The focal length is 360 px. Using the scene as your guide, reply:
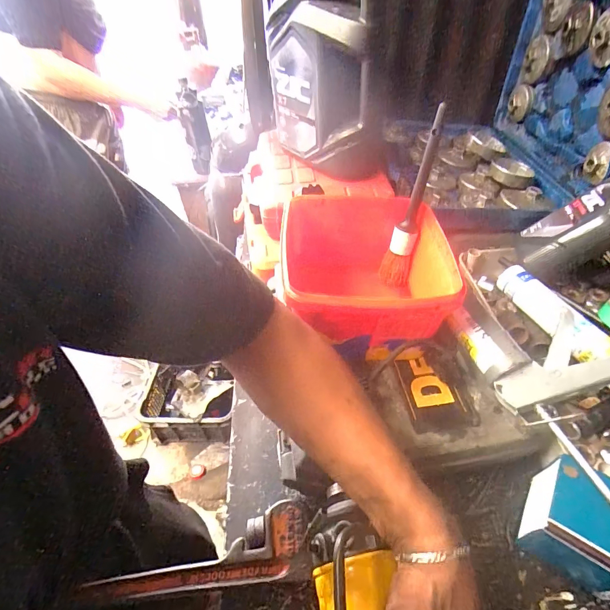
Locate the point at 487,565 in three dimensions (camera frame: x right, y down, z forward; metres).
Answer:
(0.195, 0.278, 0.359)

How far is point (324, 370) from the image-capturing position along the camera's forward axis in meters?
0.290

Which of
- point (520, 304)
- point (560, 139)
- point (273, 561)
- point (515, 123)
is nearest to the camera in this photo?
point (273, 561)

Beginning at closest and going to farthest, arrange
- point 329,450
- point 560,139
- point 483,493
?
point 329,450, point 483,493, point 560,139

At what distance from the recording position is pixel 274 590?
361 mm

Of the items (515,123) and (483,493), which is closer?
(483,493)

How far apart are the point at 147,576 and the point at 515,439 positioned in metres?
0.404

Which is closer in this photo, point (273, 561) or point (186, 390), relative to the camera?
point (273, 561)

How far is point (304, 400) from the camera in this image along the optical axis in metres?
0.285

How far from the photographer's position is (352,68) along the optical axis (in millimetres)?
566

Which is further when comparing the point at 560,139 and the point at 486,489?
the point at 560,139

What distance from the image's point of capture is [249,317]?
30.5cm

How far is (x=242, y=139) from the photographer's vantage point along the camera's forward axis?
3.642 feet

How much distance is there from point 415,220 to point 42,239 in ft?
1.302

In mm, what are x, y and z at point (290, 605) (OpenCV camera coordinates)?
(-13, 299, 351)

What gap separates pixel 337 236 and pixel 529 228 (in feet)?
1.126

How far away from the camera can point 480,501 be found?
401 millimetres

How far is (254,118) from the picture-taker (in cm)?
81.2

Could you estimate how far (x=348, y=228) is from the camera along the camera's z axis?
1.613 ft

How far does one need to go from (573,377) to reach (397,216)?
10.91 inches

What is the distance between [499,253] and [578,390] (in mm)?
331

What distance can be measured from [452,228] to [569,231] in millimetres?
170

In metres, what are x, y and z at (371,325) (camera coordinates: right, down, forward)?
(0.073, 0.023, 0.377)
